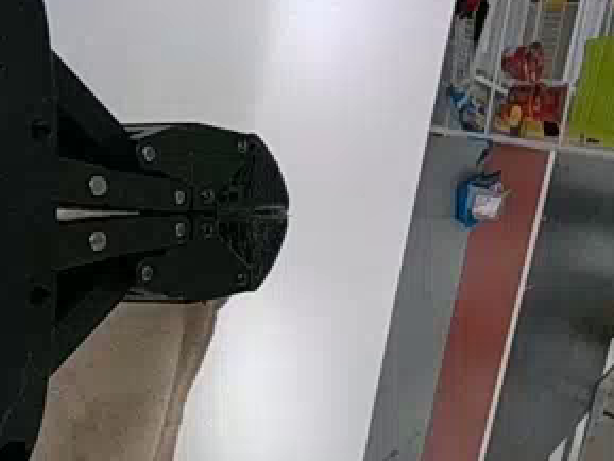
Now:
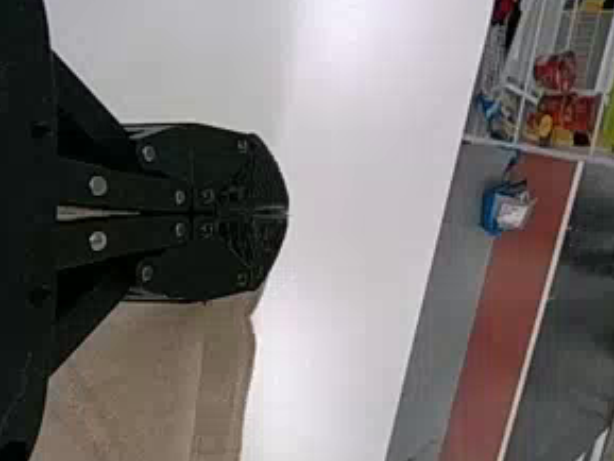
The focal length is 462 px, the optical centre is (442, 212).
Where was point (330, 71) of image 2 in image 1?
[295, 59]
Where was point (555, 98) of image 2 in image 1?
[524, 89]
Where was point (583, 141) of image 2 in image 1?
[552, 131]
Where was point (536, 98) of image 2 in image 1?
[505, 90]
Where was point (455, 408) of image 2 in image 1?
[437, 400]
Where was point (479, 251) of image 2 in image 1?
[454, 243]
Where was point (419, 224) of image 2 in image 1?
[390, 210]
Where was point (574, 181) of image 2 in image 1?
[547, 171]
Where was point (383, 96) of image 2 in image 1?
[349, 84]
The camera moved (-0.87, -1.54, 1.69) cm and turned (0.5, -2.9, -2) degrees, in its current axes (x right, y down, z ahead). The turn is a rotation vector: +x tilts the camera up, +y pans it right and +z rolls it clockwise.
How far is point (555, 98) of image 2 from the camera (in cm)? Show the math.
Same point in image 1: (524, 89)
Lens distortion: small
Corrected for the turn = (524, 89) rotated by (-0.5, 2.9, 2) degrees = (552, 95)
Parallax in x = 552 - 555 = -3 px, too small to triangulate
Depth ≈ 161.2 cm
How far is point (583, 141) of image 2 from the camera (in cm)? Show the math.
Same point in image 1: (552, 131)
Lens distortion: small
Corrected for the turn = (552, 131) rotated by (-0.5, 2.9, 2) degrees = (580, 138)
Parallax in x = 580 - 583 = -3 px, too small to triangulate
Depth ≈ 218.7 cm
